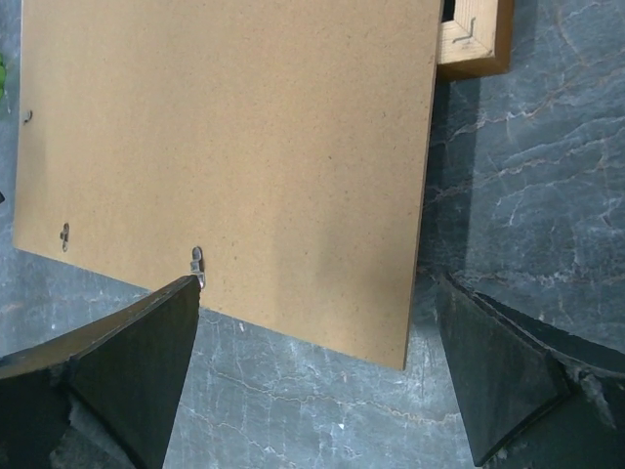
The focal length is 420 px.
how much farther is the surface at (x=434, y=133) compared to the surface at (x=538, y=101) The gap is 24 millimetres.
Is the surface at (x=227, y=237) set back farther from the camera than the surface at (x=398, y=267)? yes
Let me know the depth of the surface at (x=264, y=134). Estimated at 205 millimetres.
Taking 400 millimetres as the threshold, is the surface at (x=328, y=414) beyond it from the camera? no
